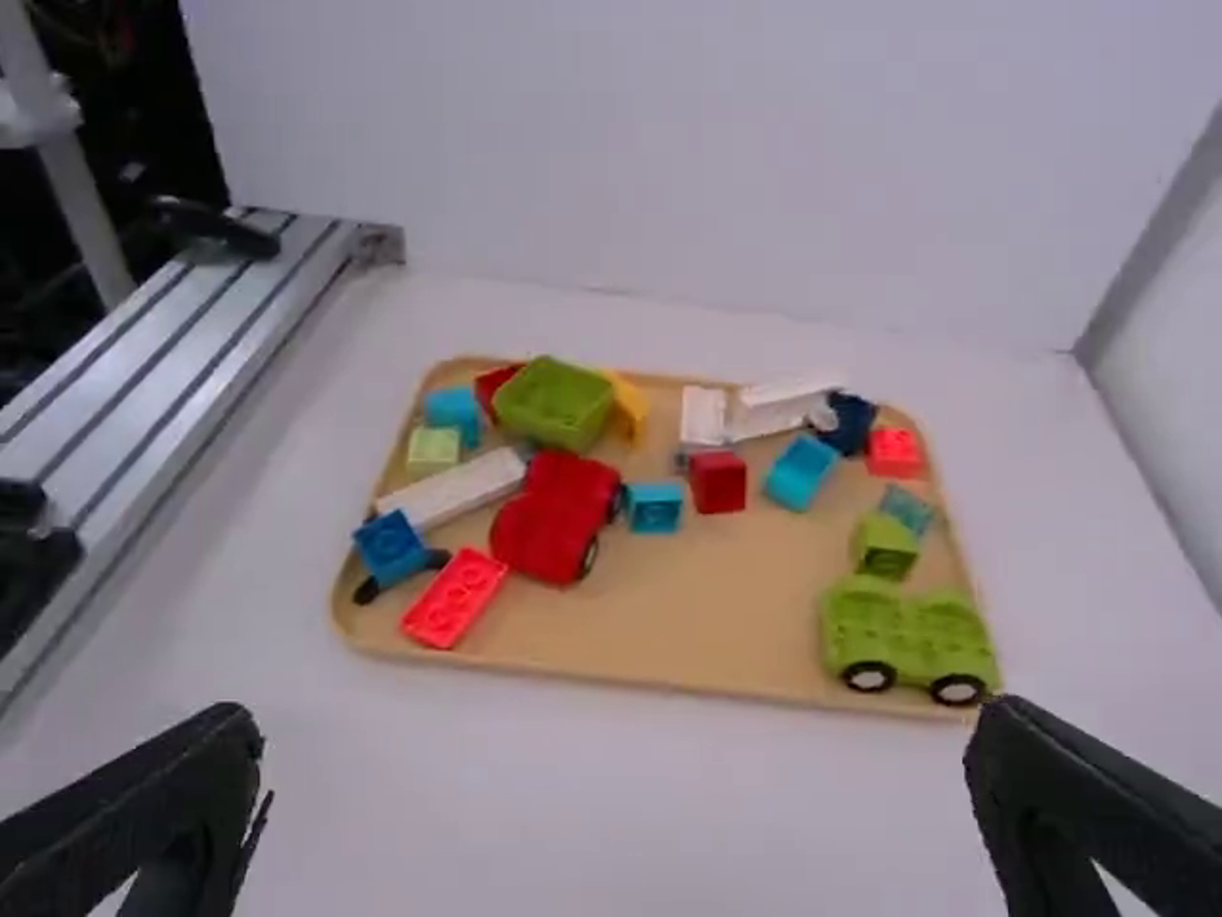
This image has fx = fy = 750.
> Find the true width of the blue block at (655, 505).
approximately 35 millimeters
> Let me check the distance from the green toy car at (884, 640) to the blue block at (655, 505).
approximately 154 millimeters
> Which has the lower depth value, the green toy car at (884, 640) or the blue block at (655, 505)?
the green toy car
